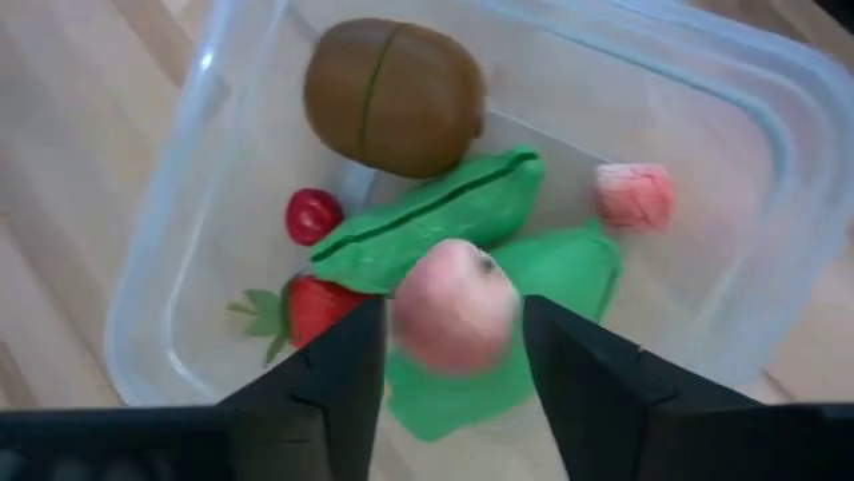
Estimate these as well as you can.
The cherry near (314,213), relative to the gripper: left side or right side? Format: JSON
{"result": "left"}
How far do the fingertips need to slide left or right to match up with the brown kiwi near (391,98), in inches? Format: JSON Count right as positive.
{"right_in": -0.9}
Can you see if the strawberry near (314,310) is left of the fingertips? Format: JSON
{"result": true}
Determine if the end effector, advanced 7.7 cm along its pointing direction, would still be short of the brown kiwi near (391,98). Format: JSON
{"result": false}
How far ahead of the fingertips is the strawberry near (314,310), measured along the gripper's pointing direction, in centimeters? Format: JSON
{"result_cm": 5.8}
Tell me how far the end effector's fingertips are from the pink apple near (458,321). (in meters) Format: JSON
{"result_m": 0.006}
